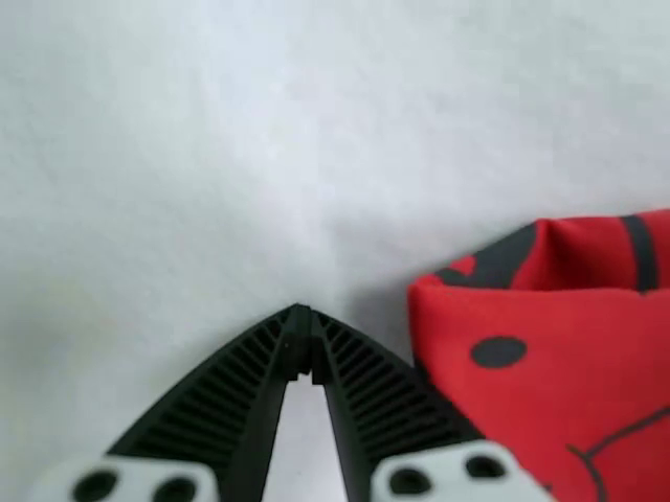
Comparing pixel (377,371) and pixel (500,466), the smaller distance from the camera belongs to pixel (500,466).
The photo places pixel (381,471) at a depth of 7.4 centimeters.
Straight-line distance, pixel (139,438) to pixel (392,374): 4.9 centimeters.
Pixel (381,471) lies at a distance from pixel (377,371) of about 2.8 centimeters.
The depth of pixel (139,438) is 8.2 centimeters.
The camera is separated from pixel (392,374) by 9.9 centimeters.
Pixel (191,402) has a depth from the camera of 9.1 centimeters.
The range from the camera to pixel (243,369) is 10.1 centimeters.
